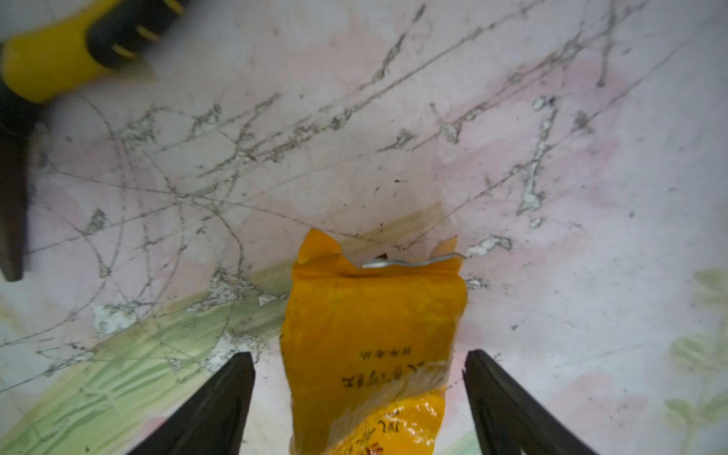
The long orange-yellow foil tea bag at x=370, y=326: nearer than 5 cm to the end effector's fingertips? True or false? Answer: True.
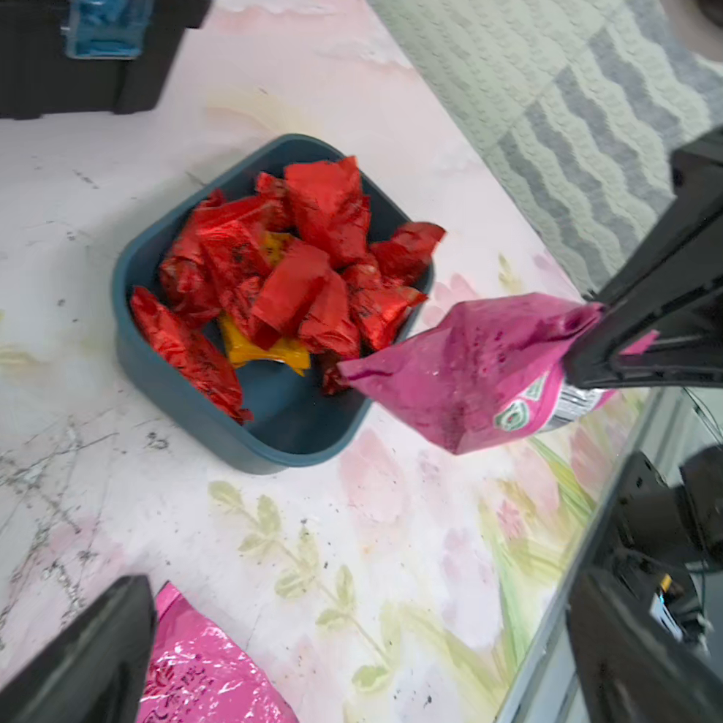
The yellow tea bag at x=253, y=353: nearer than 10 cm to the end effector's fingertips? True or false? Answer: False.
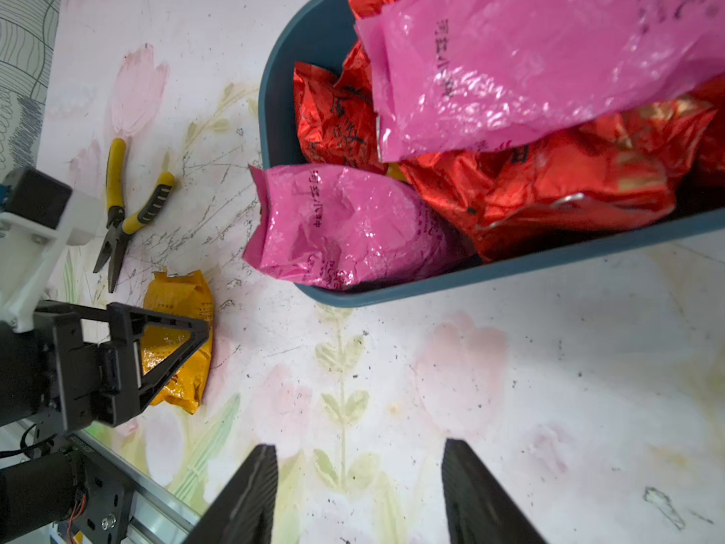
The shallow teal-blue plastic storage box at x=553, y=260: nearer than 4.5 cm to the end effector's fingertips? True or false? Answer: False.
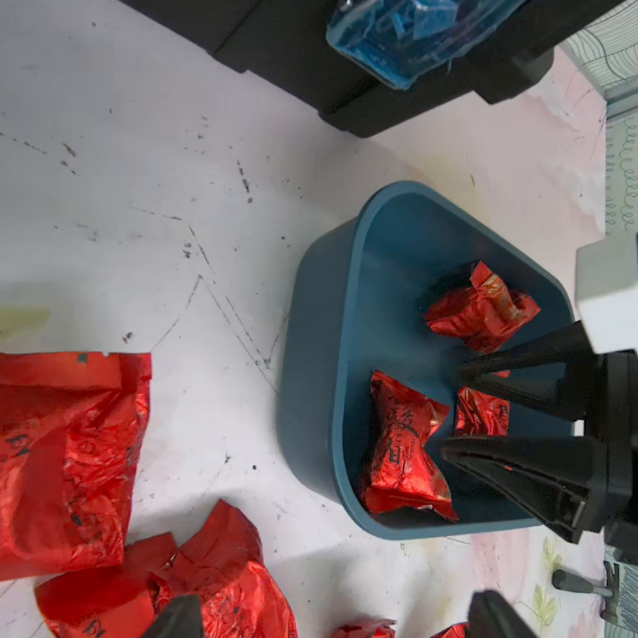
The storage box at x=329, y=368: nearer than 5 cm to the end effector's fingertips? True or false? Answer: False.
